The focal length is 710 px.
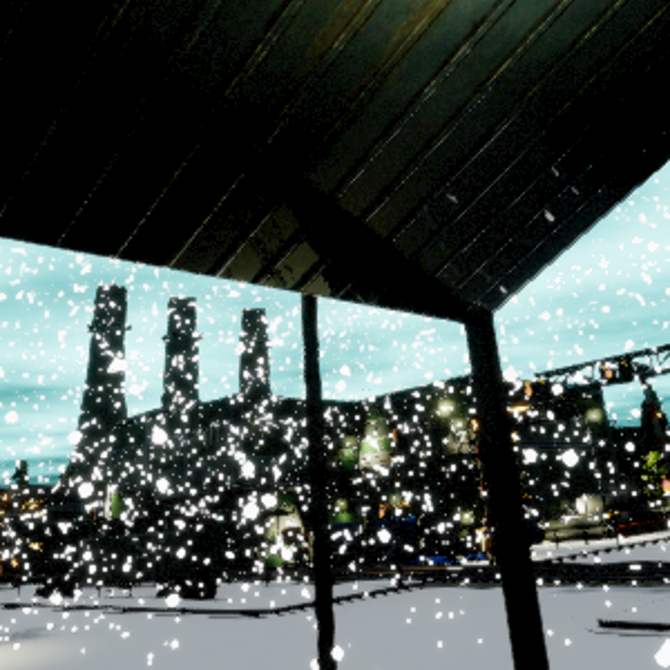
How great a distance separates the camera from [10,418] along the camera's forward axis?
858 centimetres

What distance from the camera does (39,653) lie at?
2932cm

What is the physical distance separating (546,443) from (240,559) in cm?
3204

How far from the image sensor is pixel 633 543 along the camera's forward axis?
184ft

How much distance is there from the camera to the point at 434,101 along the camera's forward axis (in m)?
5.43

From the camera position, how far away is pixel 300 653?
2371 centimetres

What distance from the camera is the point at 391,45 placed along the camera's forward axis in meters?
4.82

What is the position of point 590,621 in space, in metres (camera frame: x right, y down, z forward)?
(8.01, 8.52, 24.25)

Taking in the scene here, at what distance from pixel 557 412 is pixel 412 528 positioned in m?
14.6

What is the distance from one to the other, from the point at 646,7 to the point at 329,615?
855 cm

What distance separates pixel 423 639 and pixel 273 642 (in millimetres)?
5405

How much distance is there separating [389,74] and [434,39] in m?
0.42

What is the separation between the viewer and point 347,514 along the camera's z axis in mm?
69749

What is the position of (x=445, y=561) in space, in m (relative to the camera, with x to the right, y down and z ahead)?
(7.76, 14.80, 53.27)

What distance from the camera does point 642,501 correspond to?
245 feet

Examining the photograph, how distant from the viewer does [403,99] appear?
17.4ft

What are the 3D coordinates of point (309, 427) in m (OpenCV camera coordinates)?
(-0.35, 1.24, 11.11)

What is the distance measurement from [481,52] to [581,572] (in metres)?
35.9
